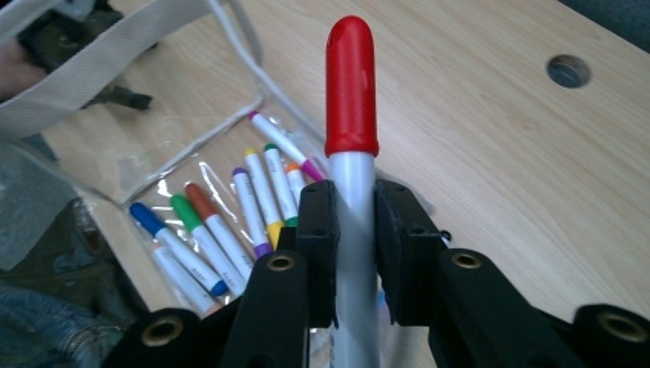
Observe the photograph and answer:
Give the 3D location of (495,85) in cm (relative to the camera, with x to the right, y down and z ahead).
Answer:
(20.0, -11.6, 38.8)

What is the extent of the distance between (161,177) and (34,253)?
0.544 feet

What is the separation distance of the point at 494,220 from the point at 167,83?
1.330 ft

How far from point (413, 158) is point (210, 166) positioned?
0.220 metres

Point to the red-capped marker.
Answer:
(351, 108)

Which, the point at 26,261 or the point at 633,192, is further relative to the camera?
the point at 26,261

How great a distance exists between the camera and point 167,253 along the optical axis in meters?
0.320

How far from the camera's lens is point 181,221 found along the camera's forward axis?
1.101 feet

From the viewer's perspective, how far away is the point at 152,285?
32.1cm

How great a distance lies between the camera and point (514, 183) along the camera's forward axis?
0.343m

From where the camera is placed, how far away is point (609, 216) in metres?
0.325

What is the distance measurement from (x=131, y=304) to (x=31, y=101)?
21.2 centimetres

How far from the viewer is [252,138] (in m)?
0.374

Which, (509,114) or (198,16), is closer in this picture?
(198,16)

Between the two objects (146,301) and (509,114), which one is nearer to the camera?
(146,301)

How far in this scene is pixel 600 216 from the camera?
0.326m

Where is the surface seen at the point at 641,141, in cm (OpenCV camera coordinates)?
(33.7, -4.5, 35.3)

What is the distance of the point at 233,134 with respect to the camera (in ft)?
1.240
